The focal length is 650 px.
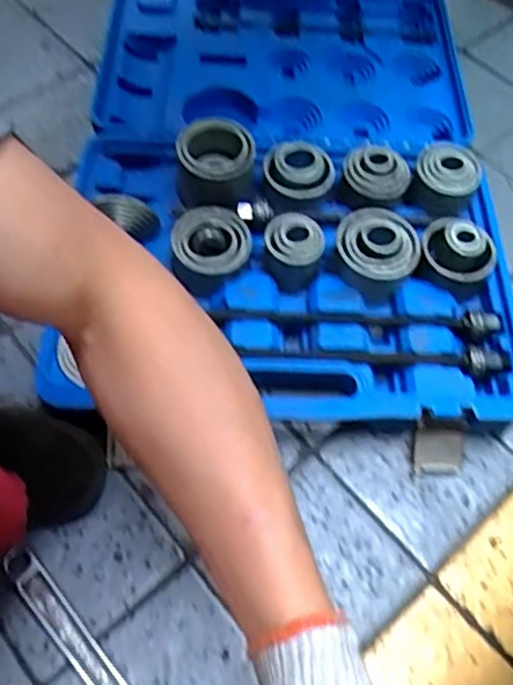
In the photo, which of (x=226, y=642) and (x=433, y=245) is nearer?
(x=226, y=642)

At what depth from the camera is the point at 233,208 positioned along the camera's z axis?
72.2 cm

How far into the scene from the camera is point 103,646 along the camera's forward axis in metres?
0.56

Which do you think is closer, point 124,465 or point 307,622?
point 307,622

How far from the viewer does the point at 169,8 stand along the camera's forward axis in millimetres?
921

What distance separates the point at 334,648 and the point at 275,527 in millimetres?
63

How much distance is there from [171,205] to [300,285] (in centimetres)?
18.0

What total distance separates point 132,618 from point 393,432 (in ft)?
0.98

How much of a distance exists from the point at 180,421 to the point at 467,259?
44.0 centimetres

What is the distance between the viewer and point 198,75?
0.89 meters

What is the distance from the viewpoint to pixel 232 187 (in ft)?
2.39

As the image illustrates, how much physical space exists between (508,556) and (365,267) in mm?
312

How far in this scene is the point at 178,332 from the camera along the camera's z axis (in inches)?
14.73

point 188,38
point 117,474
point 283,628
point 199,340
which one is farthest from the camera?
point 188,38

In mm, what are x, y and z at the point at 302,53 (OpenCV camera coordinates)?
(64, -401, 895)

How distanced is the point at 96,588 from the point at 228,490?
304 millimetres

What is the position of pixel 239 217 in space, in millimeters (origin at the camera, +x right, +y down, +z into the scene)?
(-19, -138, 715)

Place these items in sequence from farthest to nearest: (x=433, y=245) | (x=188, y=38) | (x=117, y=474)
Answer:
(x=188, y=38), (x=433, y=245), (x=117, y=474)

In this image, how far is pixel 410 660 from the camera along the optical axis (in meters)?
0.57

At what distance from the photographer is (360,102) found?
35.16 inches

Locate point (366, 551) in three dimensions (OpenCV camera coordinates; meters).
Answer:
(0.102, 0.193, 0.612)

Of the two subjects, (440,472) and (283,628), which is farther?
(440,472)

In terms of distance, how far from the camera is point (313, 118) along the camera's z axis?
2.791ft
